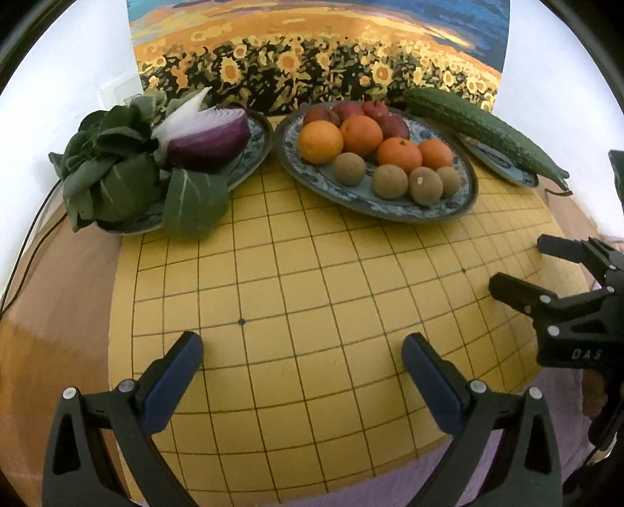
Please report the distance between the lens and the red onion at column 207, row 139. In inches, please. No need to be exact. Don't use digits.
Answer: Five inches.
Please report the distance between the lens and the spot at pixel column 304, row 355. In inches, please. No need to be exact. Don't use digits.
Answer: Four inches.
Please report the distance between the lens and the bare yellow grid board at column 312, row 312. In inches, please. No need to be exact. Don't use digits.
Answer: Five inches.
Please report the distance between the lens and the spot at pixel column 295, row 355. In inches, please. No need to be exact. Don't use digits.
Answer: Four inches.
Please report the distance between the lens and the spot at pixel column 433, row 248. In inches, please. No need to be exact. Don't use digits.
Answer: Six inches.
